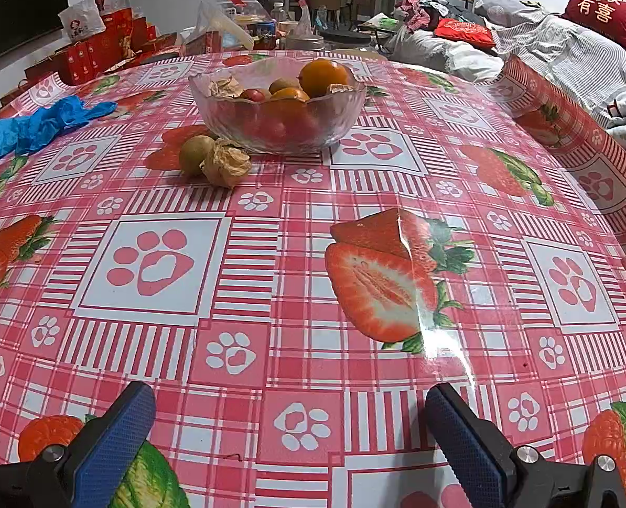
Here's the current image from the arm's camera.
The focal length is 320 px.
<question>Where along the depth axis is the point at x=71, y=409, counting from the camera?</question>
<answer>0.092 metres</answer>
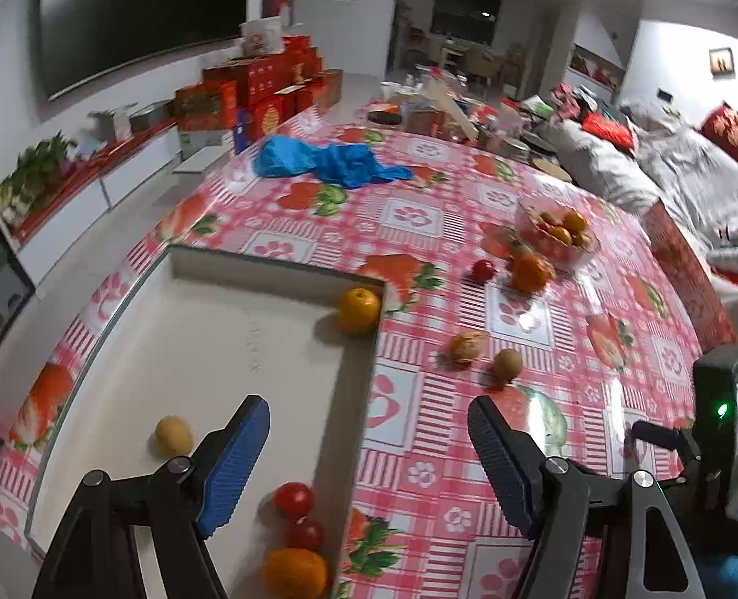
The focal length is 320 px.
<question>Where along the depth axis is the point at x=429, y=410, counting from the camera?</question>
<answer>0.223 metres</answer>
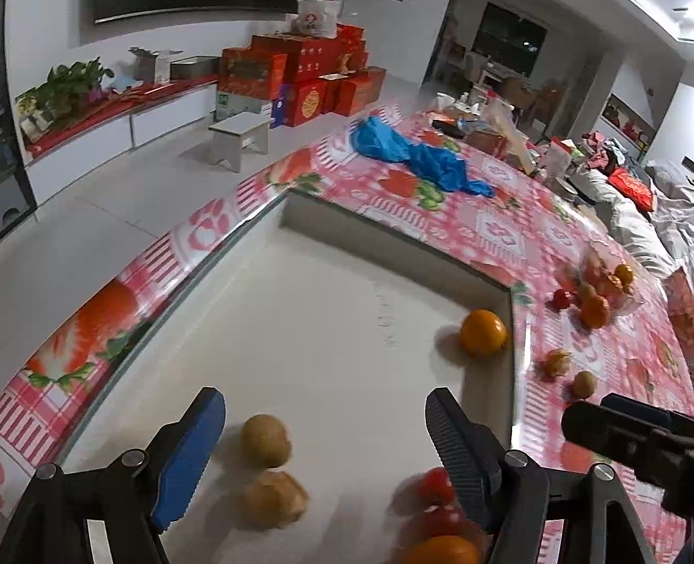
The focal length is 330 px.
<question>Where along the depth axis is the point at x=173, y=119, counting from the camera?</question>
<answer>1.387 metres</answer>
